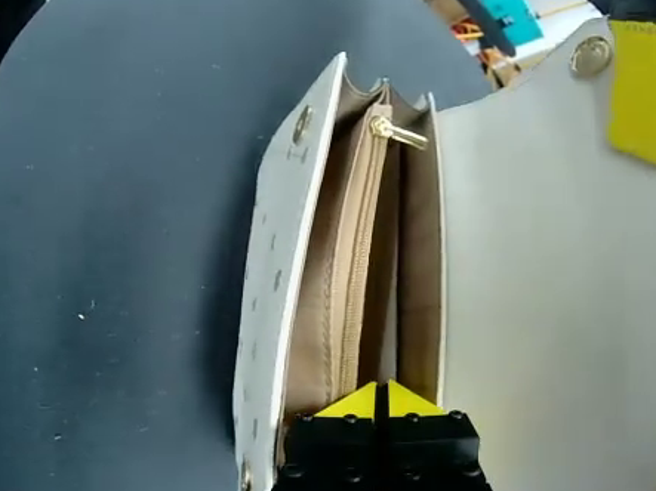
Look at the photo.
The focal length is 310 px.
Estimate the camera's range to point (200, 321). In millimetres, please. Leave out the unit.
177
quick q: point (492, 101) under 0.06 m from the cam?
Nope
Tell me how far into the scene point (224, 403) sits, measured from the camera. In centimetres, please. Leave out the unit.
17.4
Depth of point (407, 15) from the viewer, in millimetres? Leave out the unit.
409
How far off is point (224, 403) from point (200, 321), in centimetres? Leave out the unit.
5.4
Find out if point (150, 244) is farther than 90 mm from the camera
Yep
